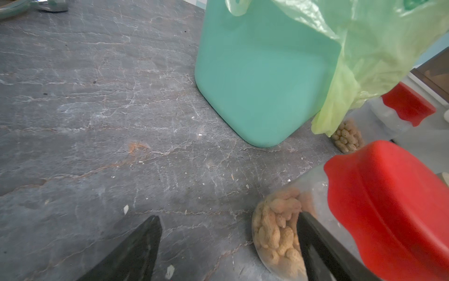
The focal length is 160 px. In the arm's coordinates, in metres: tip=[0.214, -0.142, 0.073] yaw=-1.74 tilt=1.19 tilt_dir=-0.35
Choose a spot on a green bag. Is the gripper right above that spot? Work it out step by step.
Green bag: pixel (369, 56)
Going straight down, the gripper lands at: (198, 240)
Gap right in the image: about 0.070 m
Gap up in the image: about 0.087 m
Image right, in the arm's axes = (cos(yaw), sin(yaw)) = (cos(-1.74), sin(-1.74)) = (-0.168, -0.986)
Image up, in the arm's axes = (-sin(yaw), cos(yaw)) = (0.986, -0.168)
Move = gap right * image right + gap up * image up = 0.070 * (-0.168, -0.986) + 0.087 * (0.986, -0.168) = (0.074, -0.084) m
New position = tip + move = (0.214, -0.142) + (0.074, -0.084) = (0.288, -0.226) m
Length of the move = sqrt(0.074^2 + (-0.084)^2) = 0.112 m
Lined up (within 0.02 m)? 0.112 >= 0.02, so no
